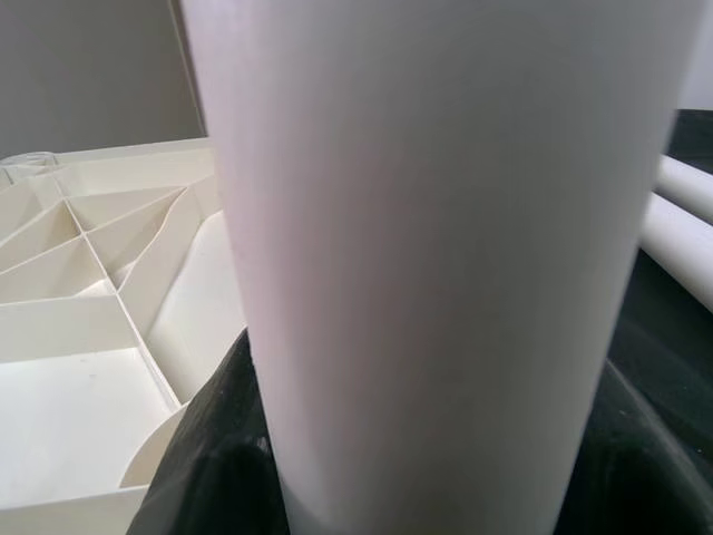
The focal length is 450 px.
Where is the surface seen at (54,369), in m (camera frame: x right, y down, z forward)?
(-0.176, 0.062, 0.260)

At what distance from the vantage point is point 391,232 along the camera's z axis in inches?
1.81

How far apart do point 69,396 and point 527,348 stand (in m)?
0.26

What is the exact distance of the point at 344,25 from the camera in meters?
0.04

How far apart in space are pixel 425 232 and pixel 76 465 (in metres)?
0.21

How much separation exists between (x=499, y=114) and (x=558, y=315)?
0.03 m

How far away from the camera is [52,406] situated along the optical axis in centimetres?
23.4

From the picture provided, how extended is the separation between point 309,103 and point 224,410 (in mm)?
42

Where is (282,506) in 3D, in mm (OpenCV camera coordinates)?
(-10, 34, 62)

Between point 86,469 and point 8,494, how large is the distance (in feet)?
0.10

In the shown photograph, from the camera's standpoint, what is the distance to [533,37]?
0.04 m

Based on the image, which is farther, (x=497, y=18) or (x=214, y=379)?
(x=214, y=379)

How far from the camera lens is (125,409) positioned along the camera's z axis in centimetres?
22.3

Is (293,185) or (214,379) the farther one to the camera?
(214,379)

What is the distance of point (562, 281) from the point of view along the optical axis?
0.162 feet

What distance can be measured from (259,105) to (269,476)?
0.05m

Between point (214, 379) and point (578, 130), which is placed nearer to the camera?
point (578, 130)

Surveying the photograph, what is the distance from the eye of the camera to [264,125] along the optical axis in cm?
4.7

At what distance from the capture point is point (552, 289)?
0.05 metres

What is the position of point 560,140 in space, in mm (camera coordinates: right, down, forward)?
(19, -12, 43)

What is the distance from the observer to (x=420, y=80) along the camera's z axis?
0.132 ft
